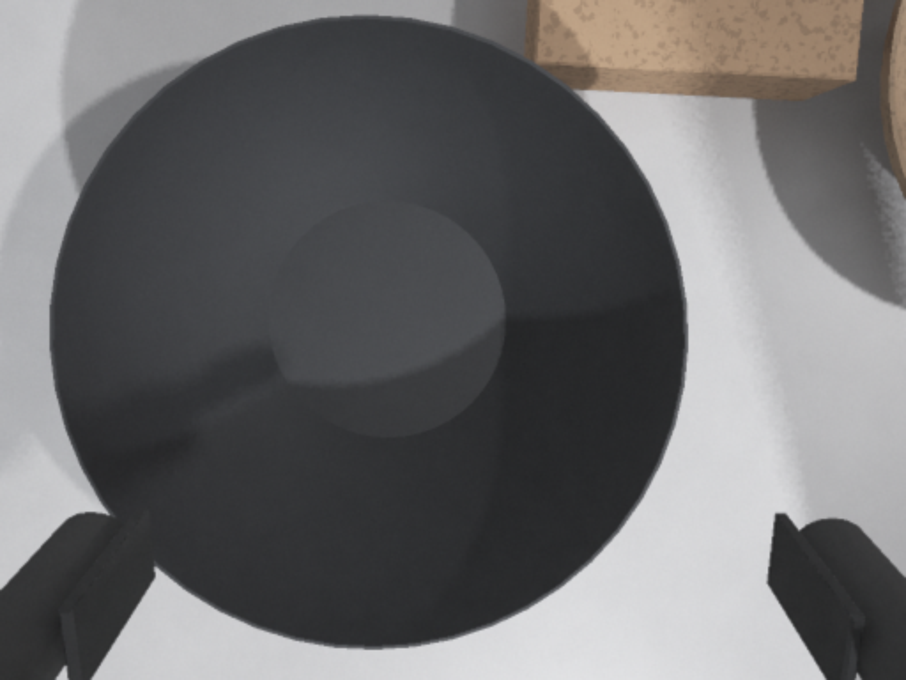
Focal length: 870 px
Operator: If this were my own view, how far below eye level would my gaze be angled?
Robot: Around 83°
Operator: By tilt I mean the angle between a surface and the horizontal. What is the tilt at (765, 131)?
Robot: Around 0°
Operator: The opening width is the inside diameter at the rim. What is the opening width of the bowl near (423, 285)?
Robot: Around 6.8 inches
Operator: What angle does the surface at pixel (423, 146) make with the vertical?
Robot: Around 43°
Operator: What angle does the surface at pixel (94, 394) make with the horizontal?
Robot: Around 75°
